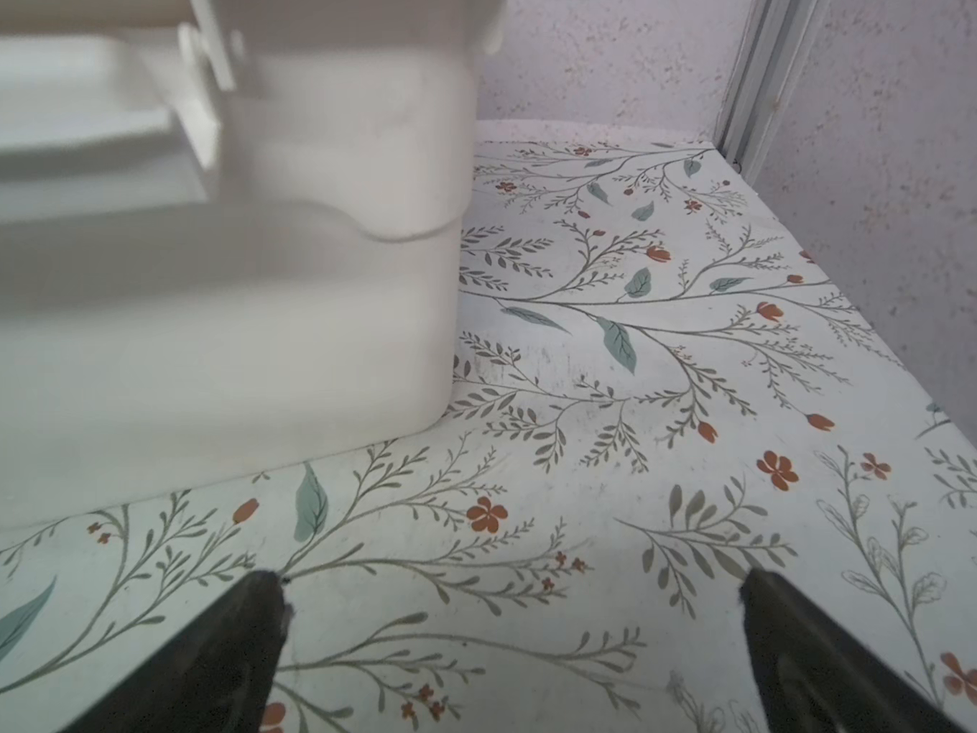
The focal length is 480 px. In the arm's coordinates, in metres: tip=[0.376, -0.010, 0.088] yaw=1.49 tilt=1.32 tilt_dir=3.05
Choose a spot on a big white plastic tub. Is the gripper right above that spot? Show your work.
Big white plastic tub: at (154, 107)
Spot straight below the gripper: (503, 709)
Gap right in the image: about -0.068 m
Gap up in the image: about 0.054 m
Image right, in the arm's axes = (cos(yaw), sin(yaw)) = (cos(1.49), sin(1.49)) = (0.081, 0.997)
Image up, in the arm's axes = (-sin(yaw), cos(yaw)) = (-0.997, 0.081)
Move = gap right * image right + gap up * image up = -0.068 * (0.081, 0.997) + 0.054 * (-0.997, 0.081) = (-0.059, -0.063) m
Target = tip + move = (0.376, -0.010) + (-0.059, -0.063) = (0.317, -0.073) m
Distance to move = sqrt((-0.059)^2 + (-0.063)^2) = 0.086 m
Lined up (within 0.02 m)? 0.086 >= 0.02, so no
